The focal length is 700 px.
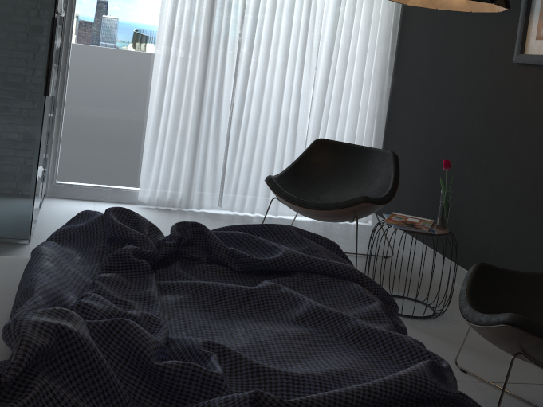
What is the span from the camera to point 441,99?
4688 millimetres

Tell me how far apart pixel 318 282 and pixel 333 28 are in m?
3.55

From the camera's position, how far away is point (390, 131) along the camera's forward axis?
5.43 m

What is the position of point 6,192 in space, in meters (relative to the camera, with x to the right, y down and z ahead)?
(-1.46, -0.06, 3.84)

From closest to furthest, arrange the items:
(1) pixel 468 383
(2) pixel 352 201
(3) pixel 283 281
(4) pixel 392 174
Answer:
1. (3) pixel 283 281
2. (1) pixel 468 383
3. (2) pixel 352 201
4. (4) pixel 392 174

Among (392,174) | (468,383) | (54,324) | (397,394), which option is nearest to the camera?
(54,324)

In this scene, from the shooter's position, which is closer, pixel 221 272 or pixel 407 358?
pixel 407 358

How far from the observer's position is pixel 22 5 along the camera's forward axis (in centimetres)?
363

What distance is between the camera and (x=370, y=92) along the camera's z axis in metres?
5.46

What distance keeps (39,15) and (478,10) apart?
2.35 m

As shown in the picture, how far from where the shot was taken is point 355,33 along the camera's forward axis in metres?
5.30

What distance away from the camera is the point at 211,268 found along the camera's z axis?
211cm

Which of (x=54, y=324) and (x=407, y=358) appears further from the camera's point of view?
(x=407, y=358)

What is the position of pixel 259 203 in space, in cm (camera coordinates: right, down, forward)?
(-9, 0, 544)

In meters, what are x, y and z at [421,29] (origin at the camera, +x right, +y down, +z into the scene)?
(1.08, -1.25, 5.01)

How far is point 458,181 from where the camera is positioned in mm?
4432

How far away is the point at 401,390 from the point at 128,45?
162 inches

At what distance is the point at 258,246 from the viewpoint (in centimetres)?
217

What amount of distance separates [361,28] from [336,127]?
79cm

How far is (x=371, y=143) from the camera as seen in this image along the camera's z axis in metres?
5.48

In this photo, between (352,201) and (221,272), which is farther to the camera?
(352,201)

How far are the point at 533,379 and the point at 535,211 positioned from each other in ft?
3.09

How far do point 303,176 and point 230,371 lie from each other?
3.34m
